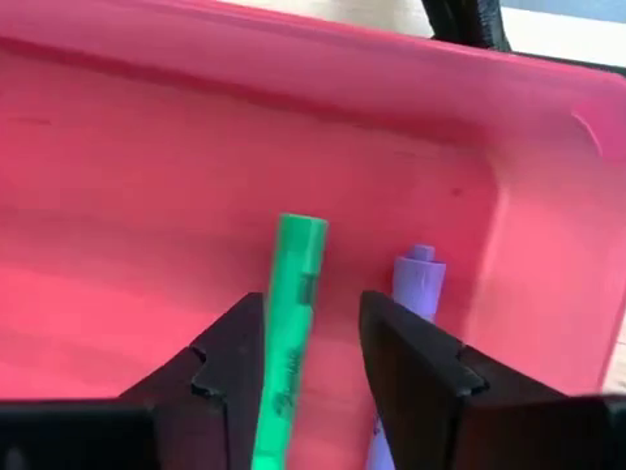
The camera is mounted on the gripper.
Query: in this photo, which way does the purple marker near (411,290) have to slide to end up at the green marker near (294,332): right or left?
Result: left
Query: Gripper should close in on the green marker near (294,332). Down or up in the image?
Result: down
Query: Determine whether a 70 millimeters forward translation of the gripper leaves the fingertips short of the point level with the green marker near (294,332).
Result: no
